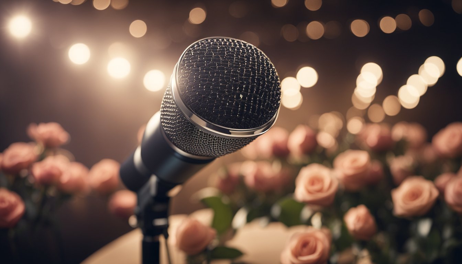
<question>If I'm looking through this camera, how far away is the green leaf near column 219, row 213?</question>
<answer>0.467m</answer>
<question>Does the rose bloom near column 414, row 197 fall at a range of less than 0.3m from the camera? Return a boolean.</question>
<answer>false</answer>
